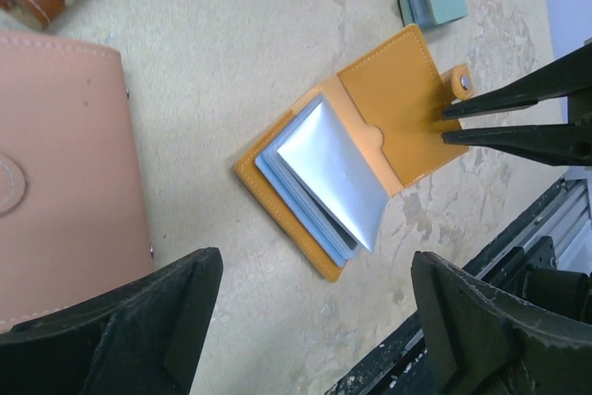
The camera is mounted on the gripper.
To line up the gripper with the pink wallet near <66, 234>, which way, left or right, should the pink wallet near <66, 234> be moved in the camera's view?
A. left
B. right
B
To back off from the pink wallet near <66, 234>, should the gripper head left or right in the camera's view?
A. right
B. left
A
